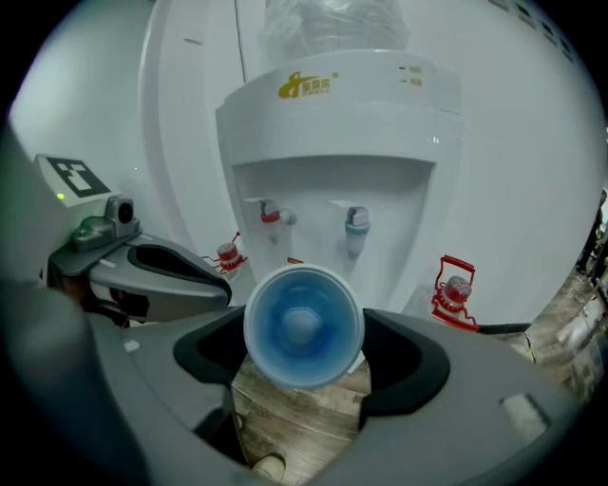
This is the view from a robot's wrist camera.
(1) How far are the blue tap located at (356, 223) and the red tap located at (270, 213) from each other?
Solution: about 0.103 meters
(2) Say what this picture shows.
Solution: A gripper holds a cup in front of a white water dispenser with two taps.
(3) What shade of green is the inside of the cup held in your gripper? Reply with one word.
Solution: Blue
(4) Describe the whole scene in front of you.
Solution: A round, wide-angle view shows a white water dispenser with a plastic-covered top and two taps, one with red and one with blue. In front of it, the dark-tipped jaws of a grey gripper hold a cup, while a second grey gripper with a black-and-white marker is on the left. Red-capped containers with red handles stand on either side, and wood-patterned flooring is visible below.
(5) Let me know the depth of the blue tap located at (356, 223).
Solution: about 0.131 meters
